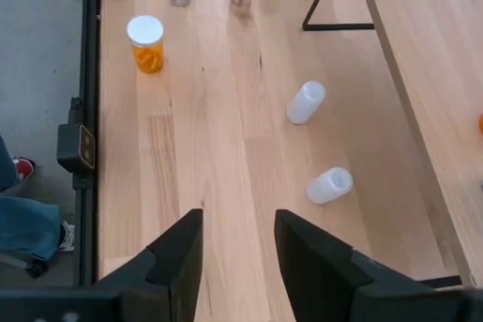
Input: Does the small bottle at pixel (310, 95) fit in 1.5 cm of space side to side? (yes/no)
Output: No.
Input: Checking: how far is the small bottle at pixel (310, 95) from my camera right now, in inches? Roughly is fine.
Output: The depth is 15 in.
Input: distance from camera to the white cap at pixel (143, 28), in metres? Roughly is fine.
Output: About 0.38 m from the camera.
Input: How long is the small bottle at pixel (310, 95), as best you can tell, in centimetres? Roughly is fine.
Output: Approximately 6 cm.
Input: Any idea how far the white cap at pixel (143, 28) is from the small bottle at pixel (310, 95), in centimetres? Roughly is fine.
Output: Roughly 22 cm in a straight line.
